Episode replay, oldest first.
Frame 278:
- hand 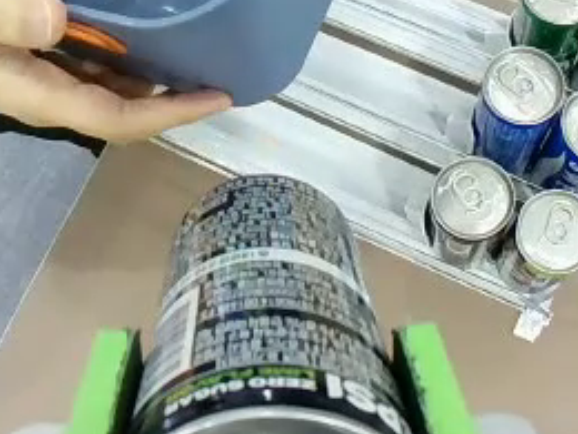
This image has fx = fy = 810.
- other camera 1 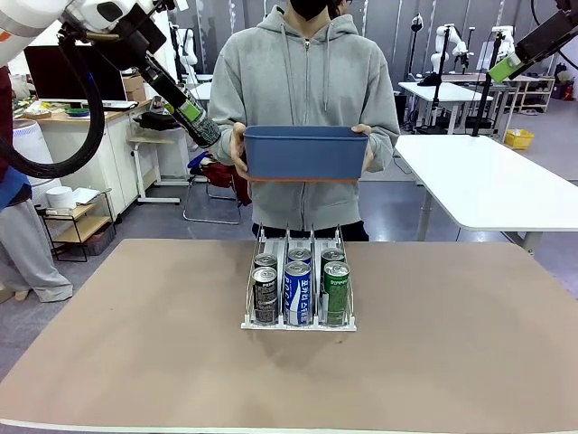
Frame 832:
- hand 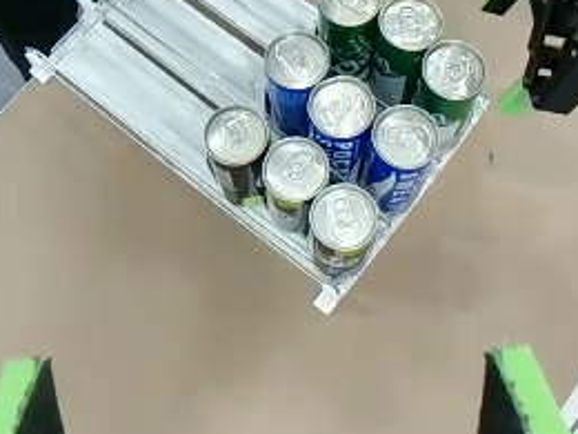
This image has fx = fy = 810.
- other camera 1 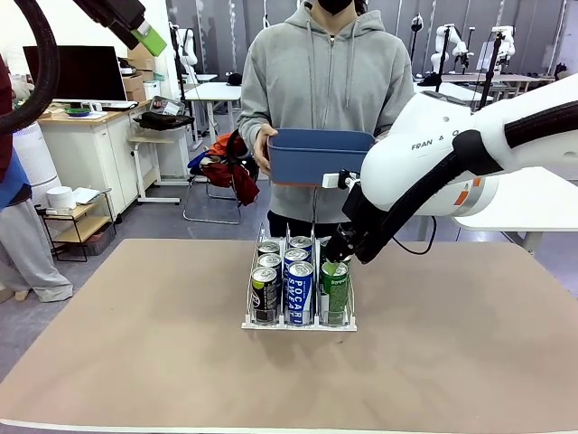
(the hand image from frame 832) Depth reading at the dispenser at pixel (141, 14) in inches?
30.7
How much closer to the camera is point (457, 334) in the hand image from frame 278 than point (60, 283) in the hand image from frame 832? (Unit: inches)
5.2
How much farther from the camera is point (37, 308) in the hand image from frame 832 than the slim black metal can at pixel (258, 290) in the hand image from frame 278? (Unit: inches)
22.5
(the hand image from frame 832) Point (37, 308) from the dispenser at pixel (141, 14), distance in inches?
12.1
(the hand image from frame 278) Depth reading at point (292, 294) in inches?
5.5
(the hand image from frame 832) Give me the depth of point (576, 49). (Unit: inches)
19.1
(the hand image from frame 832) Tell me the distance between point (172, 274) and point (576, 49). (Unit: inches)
15.9
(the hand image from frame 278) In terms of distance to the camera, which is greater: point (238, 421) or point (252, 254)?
point (252, 254)
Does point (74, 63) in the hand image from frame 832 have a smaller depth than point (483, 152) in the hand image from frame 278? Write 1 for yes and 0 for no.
0
